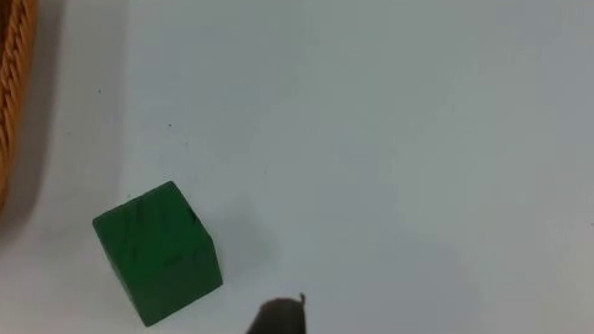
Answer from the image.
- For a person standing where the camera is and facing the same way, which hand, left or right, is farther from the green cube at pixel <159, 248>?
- Right
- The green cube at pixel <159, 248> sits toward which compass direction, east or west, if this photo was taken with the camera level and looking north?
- West
